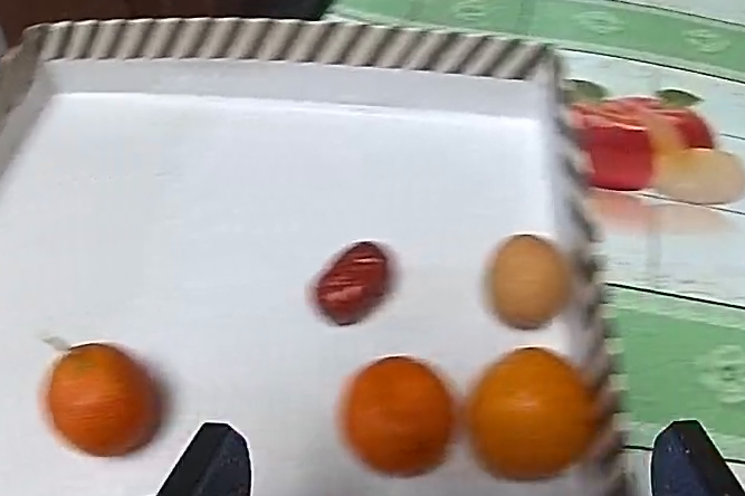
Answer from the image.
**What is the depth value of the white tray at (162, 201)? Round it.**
9 inches

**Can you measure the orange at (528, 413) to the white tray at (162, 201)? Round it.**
6 inches

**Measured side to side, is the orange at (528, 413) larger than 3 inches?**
No

